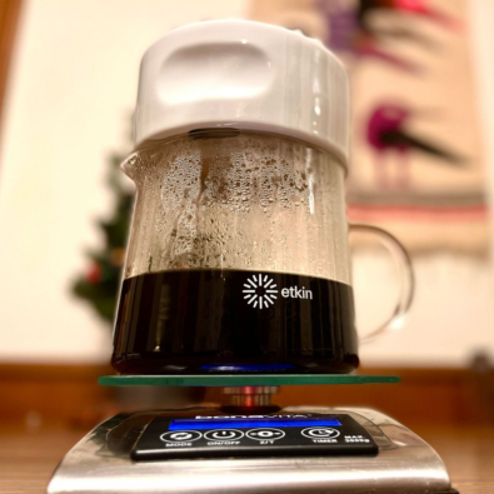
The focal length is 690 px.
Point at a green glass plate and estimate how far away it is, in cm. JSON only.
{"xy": [245, 379], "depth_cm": 31.3}
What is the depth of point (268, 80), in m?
0.357
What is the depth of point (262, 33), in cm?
35.9
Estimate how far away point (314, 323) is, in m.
0.350
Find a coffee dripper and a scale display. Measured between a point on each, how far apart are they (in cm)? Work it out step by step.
Coffee dripper: pixel (240, 209), depth ≈ 36.2 cm
Scale display: pixel (254, 437), depth ≈ 30.1 cm
Gap in the image plane ≈ 10.3 cm
Depth gap = 36.2 - 30.1 = 6.1 cm
Distance = √(gap in the image plane² + depth gap²) = √(10.3² + 6.1²) = 12.0 cm
